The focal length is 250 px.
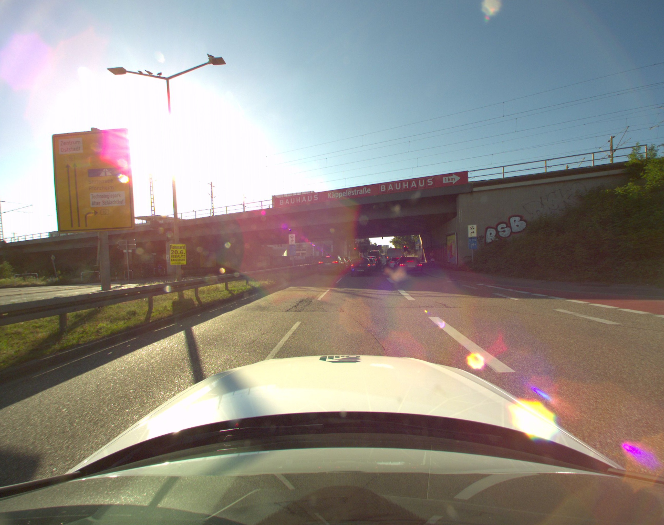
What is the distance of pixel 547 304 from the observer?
23.0ft

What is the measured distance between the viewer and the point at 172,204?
10964 millimetres

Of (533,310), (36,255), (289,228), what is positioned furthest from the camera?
(36,255)

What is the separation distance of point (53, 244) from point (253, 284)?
58.2 meters

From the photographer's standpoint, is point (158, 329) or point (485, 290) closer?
point (158, 329)

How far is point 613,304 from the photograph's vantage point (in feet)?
22.0

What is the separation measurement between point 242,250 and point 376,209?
34.0 meters

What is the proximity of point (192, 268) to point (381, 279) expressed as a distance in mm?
32139

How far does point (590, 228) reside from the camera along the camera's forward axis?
12.0 metres

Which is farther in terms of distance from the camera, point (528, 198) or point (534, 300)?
point (528, 198)

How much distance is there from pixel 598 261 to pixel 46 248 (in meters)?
75.2

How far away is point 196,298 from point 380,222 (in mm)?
22024

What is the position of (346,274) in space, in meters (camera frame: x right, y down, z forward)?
(0.87, 1.12, 21.17)

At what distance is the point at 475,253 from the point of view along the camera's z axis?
767 inches

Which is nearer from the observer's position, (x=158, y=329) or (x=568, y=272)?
(x=158, y=329)

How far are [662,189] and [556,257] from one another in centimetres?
734

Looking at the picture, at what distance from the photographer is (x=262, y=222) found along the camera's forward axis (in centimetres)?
2906

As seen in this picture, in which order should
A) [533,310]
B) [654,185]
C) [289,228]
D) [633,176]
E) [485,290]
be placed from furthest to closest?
1. [289,228]
2. [633,176]
3. [654,185]
4. [485,290]
5. [533,310]

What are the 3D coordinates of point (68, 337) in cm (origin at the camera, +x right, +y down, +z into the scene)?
(-483, 135, 446)

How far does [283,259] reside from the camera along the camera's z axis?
69.4 metres

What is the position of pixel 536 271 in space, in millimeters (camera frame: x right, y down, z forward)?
(10430, 532, 12942)

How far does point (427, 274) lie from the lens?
62.8 ft

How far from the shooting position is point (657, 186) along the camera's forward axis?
13.3 metres
